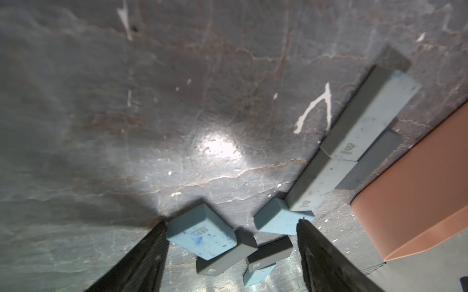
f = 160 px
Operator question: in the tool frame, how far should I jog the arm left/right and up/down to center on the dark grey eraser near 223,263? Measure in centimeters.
Left 0.8 cm, then down 4.9 cm.

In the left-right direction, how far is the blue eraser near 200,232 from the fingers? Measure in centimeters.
Left 1.9 cm.

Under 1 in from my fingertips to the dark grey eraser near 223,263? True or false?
False.

